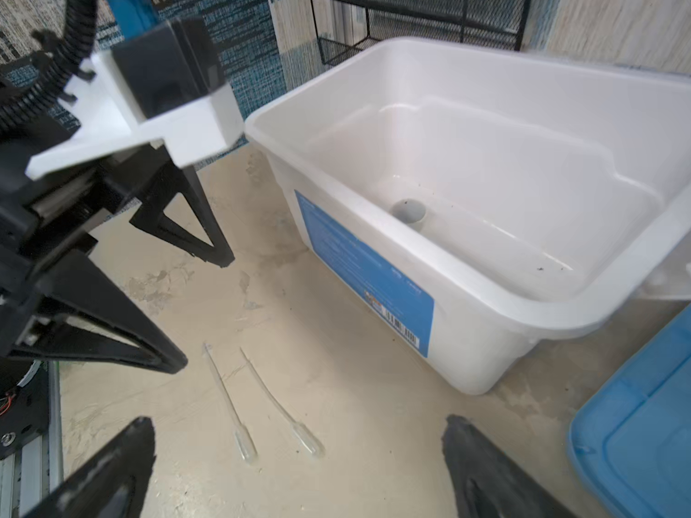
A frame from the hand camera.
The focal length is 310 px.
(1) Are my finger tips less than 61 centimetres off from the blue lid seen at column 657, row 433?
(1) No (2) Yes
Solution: 2
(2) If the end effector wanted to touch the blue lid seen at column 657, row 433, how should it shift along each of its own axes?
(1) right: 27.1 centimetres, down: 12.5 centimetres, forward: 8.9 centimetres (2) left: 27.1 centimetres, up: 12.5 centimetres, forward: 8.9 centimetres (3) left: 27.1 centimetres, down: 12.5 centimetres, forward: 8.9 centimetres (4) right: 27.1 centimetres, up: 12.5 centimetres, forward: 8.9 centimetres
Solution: 1
